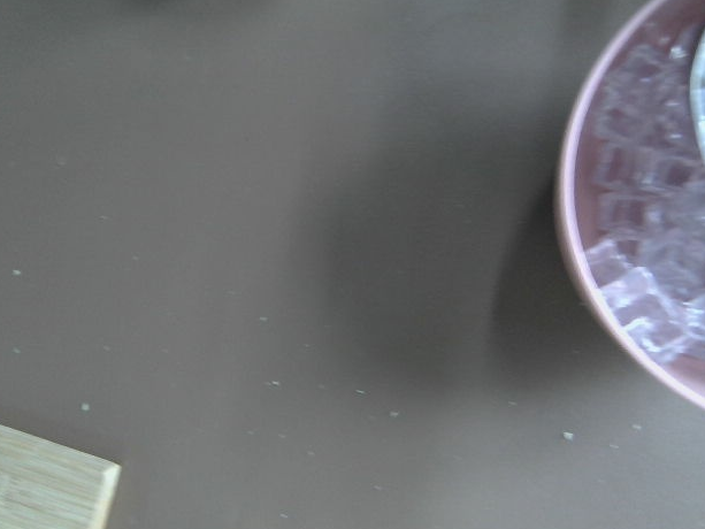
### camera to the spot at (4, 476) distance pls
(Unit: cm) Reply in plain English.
The camera is 32.3 cm from the spot at (4, 476).

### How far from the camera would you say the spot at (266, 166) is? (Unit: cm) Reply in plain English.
Close to 33.3 cm.

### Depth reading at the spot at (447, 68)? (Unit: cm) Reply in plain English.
32.8 cm.

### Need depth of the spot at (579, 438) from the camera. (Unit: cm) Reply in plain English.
That's 31.1 cm.

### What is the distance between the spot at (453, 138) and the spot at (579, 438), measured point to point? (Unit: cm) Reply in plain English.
19.3 cm

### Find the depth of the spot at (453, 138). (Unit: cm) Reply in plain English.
I'd estimate 32.4 cm.

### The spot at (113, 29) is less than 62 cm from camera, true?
Yes.

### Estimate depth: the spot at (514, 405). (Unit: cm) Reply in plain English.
I'd estimate 31.4 cm.

